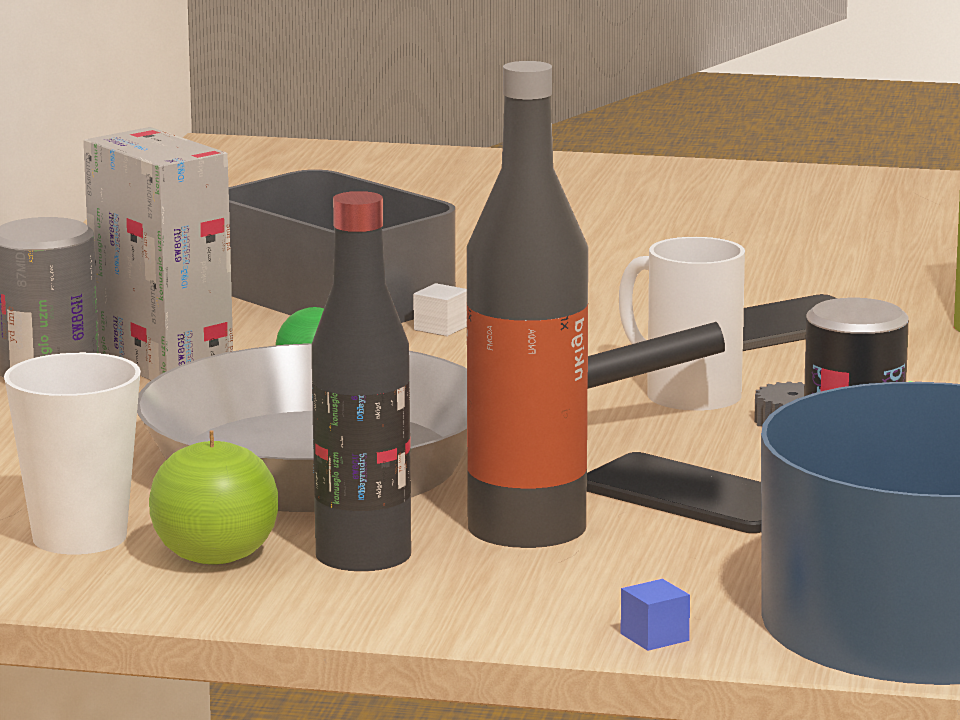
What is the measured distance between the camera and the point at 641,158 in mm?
2961

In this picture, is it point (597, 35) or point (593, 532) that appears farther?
point (597, 35)

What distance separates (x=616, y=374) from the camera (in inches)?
87.66

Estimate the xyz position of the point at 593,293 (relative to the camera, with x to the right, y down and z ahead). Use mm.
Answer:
(89, -52, 2566)

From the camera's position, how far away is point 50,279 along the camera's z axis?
2.32 m

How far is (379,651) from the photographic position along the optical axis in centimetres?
190.0

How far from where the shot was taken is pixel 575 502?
6.751 ft

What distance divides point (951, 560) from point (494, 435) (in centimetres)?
33.7

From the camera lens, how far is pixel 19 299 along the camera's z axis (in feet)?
7.63

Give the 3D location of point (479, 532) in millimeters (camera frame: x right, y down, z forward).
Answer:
(0, 109, 2064)

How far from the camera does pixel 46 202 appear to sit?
267.1cm

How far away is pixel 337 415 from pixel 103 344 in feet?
1.52

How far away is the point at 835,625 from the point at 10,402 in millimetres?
536

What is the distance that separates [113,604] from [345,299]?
23.1 centimetres

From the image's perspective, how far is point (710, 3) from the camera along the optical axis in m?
6.62

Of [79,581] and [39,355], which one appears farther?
[39,355]

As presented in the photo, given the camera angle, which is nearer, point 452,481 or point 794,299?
point 452,481
